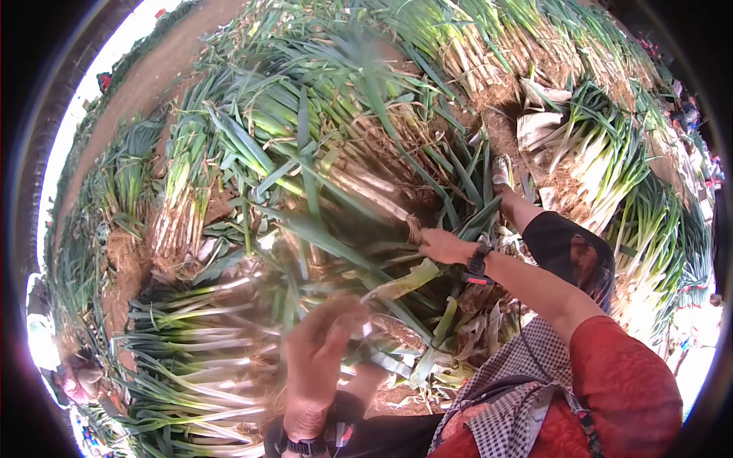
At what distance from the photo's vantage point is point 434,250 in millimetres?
464

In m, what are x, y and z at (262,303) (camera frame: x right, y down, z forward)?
(-0.384, 0.206, 0.722)

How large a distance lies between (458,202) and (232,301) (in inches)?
33.11

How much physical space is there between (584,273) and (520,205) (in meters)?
0.275

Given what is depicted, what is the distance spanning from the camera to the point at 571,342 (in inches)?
8.63

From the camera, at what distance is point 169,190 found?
77.7cm

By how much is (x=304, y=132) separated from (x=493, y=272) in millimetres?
594

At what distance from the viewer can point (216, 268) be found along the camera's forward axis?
0.767 meters

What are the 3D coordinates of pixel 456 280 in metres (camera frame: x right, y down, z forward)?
(0.201, 0.091, 0.551)

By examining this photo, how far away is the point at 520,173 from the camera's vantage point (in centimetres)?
71.7

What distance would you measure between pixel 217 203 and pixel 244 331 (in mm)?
559

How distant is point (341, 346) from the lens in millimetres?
223

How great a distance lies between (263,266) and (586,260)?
0.919 metres

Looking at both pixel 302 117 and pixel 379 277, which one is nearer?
pixel 379 277

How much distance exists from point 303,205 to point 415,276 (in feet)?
1.227

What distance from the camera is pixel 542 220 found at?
1.441 ft

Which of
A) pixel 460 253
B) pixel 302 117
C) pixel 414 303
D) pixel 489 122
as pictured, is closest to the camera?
pixel 460 253

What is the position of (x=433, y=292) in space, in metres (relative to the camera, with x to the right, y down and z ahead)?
(0.142, 0.117, 0.548)

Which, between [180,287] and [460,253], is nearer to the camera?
[460,253]

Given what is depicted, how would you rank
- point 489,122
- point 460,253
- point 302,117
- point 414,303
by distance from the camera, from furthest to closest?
1. point 489,122
2. point 302,117
3. point 414,303
4. point 460,253

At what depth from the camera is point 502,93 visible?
681mm

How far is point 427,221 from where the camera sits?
629 mm
